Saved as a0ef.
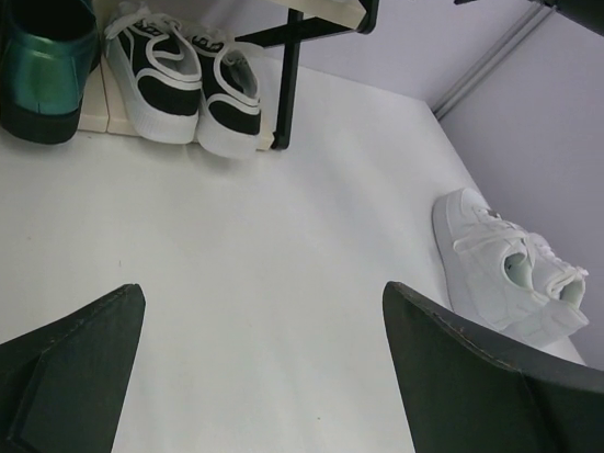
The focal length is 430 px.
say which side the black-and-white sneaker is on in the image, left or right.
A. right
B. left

B

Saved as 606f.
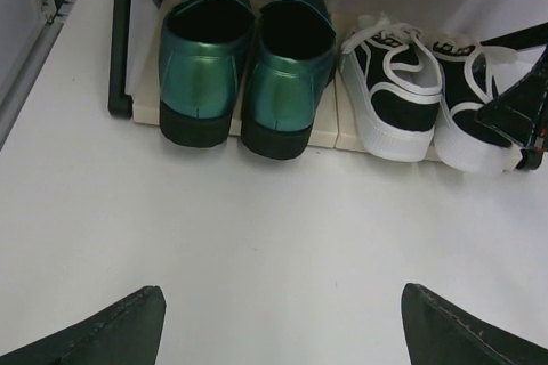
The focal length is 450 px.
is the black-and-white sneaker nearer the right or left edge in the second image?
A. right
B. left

A

